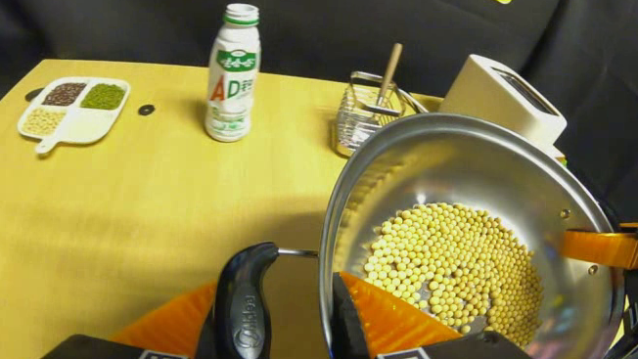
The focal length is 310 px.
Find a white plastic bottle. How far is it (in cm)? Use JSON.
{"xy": [238, 45], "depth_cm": 34.3}
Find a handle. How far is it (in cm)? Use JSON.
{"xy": [394, 55], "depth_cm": 44.9}
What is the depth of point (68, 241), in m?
0.257
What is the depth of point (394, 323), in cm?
8.8
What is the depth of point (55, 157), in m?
0.339
